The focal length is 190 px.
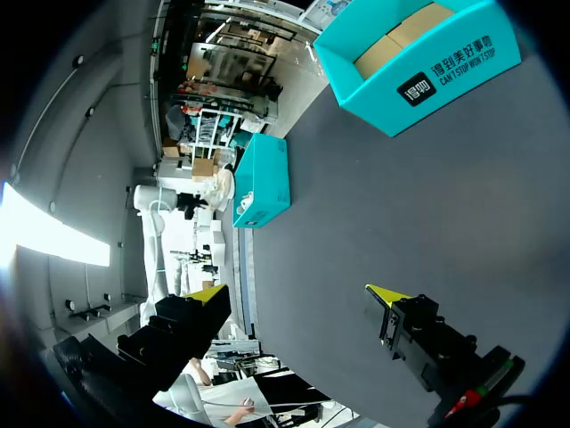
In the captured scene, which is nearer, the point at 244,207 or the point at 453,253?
the point at 453,253

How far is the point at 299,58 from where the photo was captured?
254.2 cm

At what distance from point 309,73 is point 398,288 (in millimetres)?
3045

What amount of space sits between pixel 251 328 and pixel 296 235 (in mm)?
1099

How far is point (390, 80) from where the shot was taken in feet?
0.592

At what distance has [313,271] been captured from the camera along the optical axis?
1.695 ft

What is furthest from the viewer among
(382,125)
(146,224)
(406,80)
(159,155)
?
(159,155)

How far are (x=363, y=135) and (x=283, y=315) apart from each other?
674 millimetres

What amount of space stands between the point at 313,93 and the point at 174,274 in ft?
8.880

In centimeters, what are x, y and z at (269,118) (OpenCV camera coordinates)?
(-51.5, -186.1, 305.4)

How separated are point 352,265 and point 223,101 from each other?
135.25 inches

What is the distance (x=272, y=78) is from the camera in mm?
3392

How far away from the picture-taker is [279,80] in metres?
3.235

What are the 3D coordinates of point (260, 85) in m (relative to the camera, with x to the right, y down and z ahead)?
(-0.880, -3.196, 3.557)

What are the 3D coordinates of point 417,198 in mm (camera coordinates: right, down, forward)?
(202, -36, 268)

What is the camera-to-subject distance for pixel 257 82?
3.691 meters

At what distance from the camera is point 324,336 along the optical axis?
44.7 centimetres

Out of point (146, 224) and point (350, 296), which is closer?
point (350, 296)

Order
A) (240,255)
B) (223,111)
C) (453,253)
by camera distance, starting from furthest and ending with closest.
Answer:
(223,111)
(240,255)
(453,253)

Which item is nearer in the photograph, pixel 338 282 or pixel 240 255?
pixel 338 282

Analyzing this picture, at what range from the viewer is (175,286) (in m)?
1.389

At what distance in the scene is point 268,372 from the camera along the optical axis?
1456mm

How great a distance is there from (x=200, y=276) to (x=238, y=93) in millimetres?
4133
